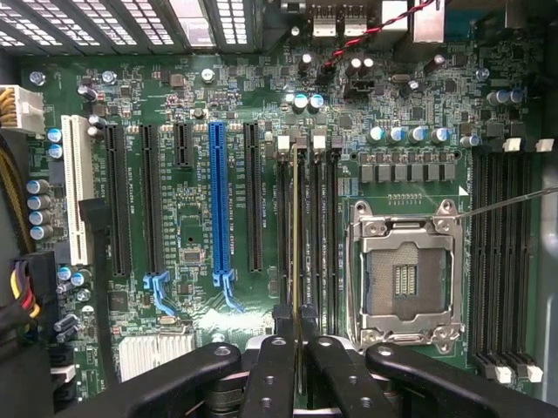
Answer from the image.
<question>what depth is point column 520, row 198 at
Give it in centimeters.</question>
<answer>17.0 centimeters</answer>
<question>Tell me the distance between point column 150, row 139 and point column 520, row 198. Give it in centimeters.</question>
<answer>20.1 centimeters</answer>
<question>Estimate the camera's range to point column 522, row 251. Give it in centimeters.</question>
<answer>22.0 centimeters</answer>
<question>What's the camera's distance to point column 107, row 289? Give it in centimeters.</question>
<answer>21.4 centimeters</answer>
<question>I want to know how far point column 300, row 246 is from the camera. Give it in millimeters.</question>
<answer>216 millimeters</answer>
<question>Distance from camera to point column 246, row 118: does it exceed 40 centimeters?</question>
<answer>no</answer>
